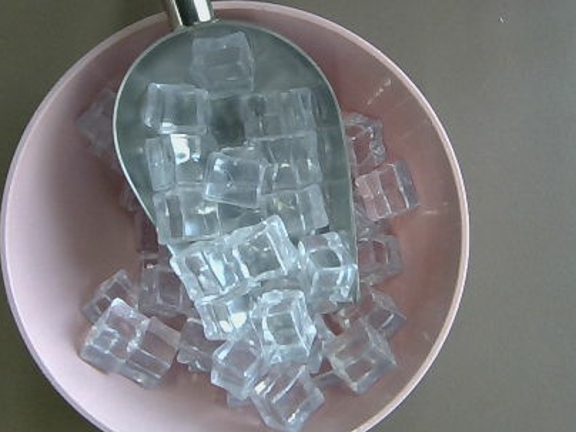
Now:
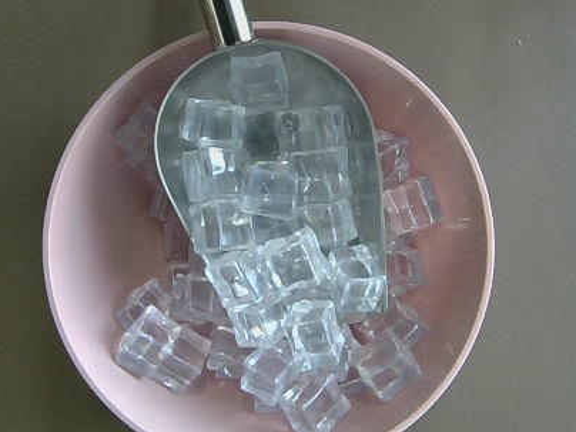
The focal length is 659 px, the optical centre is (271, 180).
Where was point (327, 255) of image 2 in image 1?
[296, 244]
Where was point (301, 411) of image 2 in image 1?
[272, 404]
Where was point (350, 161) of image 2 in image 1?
[319, 146]
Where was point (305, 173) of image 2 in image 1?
[273, 159]
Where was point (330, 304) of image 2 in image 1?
[300, 294]
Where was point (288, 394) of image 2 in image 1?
[260, 387]
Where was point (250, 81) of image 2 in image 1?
[214, 64]
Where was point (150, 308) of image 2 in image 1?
[116, 301]
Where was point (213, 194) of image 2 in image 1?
[176, 182]
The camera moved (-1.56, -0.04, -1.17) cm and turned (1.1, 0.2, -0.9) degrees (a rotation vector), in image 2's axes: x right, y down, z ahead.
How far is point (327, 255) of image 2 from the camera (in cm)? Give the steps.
Match in image 1: (296, 244)
Lens distortion: small
Corrected for the turn = (296, 244) rotated by (-1.1, -0.2, 0.9) degrees = (293, 257)
Shift in x = 293 - 327 = -34 px
Pixels from centre = 293 - 271 = 22 px
Depth = (focal length × move right - pixels from centre × move ahead) / shift = (659 × (-1.56) - 22 × (-1.17)) / (-34) = (-1028.04 - (-25.74)) / (-34) = -1002.3 / (-34) = 29.5 cm
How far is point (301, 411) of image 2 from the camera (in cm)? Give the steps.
Match in image 1: (272, 404)
Lens distortion: small
Corrected for the turn = (272, 404) rotated by (-1.1, -0.2, 0.9) degrees = (266, 418)
Shift in x = 266 - 301 = -35 px
Pixels from centre = 266 - 271 = -5 px
Depth = (focal length × move right - pixels from centre × move ahead) / shift = (659 × (-1.56) - (-5) × (-1.17)) / (-35) = (-1028.04 - 5.85) / (-35) = -1033.89 / (-35) = 29.5 cm
